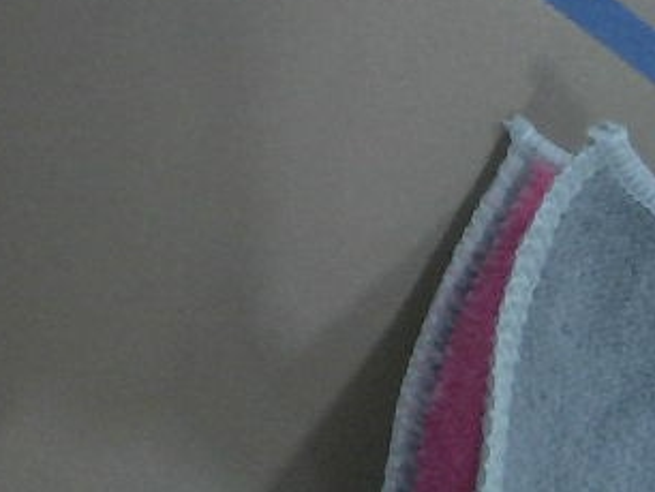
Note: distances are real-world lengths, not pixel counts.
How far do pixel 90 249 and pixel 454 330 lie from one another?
0.075m

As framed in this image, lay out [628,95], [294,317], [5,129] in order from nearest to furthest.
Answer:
[5,129] < [294,317] < [628,95]

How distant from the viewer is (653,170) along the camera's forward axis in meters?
0.225

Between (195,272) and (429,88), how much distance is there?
0.196ft

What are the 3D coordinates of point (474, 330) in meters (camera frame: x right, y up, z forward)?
(0.030, -0.017, 0.205)

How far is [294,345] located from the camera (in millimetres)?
196

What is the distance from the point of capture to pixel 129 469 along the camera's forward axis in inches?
7.37

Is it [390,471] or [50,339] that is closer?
[50,339]

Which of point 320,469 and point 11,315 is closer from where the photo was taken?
point 11,315

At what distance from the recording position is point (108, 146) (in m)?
0.178

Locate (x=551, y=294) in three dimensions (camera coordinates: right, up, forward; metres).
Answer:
(0.047, -0.010, 0.209)

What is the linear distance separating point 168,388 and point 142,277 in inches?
0.84

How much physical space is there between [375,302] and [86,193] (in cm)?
6.1

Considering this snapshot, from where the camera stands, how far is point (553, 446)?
0.683 feet

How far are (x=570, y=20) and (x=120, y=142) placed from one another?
0.100 m

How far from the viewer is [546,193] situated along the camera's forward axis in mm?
211

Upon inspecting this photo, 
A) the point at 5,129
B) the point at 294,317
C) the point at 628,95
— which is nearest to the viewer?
the point at 5,129

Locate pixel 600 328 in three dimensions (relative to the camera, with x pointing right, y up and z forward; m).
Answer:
(0.059, -0.018, 0.214)

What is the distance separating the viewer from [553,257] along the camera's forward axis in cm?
20.9

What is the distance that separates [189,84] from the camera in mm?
182

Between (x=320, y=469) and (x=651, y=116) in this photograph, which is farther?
(x=651, y=116)

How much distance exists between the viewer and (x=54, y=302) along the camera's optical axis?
17.8 cm

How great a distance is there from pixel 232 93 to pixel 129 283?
39 mm
